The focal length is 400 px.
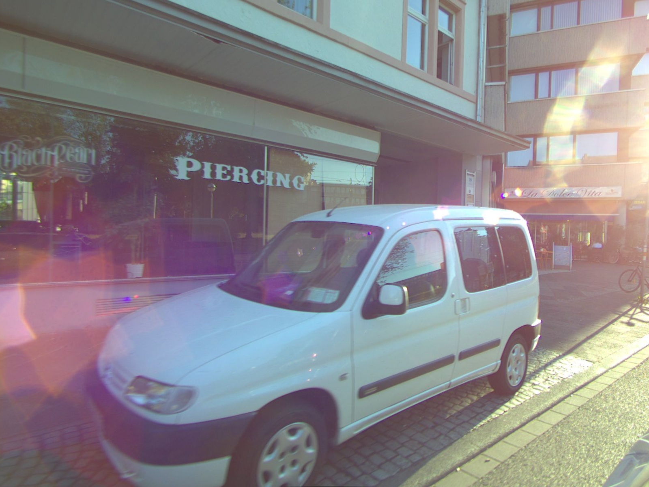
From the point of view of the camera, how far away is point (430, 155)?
468 inches

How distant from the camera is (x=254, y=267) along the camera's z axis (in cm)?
321

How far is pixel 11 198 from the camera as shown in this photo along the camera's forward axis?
14.0 metres

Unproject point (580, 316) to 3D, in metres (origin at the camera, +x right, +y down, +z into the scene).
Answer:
(4.84, 1.32, 7.56)

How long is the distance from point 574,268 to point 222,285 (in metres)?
17.6

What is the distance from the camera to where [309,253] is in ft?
9.67

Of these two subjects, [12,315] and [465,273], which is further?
[12,315]

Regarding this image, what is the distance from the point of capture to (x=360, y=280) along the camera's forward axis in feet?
13.1

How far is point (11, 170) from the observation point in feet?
15.6

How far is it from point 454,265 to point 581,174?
80.7 ft

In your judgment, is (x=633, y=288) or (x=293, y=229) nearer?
(x=293, y=229)

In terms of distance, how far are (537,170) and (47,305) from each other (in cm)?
2547

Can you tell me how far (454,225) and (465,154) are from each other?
8426mm

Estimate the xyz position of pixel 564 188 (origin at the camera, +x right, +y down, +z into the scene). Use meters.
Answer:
(14.05, -3.11, 23.34)

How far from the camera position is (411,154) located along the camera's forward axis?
39.0 ft

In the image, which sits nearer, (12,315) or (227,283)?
(227,283)

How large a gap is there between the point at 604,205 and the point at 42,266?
25.9m

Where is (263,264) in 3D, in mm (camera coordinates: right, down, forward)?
(-512, 170, 3409)

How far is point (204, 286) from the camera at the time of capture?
10.8 feet

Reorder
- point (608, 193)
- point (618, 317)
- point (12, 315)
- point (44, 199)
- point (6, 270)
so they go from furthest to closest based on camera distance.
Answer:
point (608, 193) → point (44, 199) → point (618, 317) → point (6, 270) → point (12, 315)

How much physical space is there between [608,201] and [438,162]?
1661 centimetres

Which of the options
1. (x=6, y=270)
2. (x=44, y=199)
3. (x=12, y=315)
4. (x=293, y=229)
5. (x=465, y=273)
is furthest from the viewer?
(x=44, y=199)

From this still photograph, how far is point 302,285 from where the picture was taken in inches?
160
